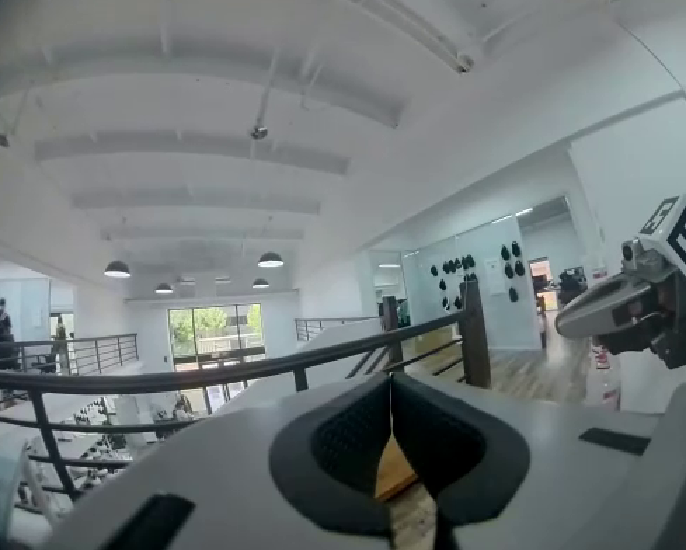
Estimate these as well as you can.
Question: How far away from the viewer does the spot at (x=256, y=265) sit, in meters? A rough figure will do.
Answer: Depth: 6.64 m.

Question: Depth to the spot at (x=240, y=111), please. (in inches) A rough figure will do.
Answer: Looks like 94 in.

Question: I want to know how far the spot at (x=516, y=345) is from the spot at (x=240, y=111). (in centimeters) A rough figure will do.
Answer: My estimate is 565 cm.

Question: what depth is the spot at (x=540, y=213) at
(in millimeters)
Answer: Around 4137 mm.

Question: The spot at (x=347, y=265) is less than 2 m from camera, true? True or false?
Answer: false

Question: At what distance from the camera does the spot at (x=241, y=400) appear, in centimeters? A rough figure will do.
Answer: 211 cm from the camera.

